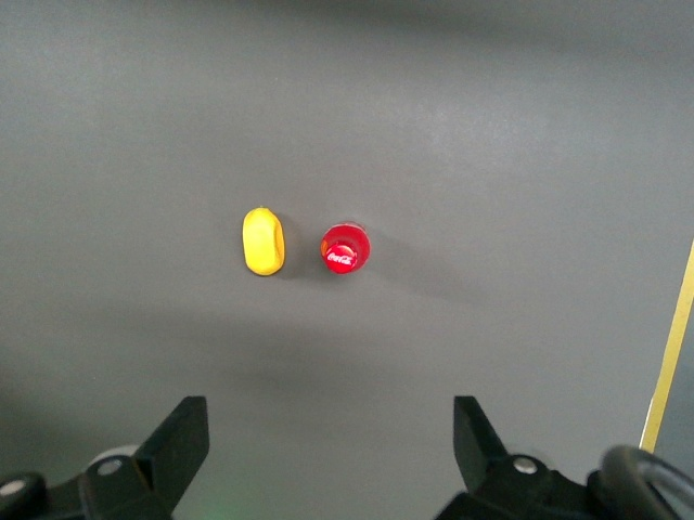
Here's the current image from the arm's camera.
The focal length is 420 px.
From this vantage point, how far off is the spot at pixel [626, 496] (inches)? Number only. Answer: 3.3
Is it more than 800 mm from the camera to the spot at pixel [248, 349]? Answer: No
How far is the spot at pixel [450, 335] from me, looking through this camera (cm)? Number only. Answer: 54.9
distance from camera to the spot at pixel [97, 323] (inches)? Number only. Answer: 21.9
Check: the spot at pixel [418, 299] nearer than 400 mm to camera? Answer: No
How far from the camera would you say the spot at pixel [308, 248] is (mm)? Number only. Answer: 537
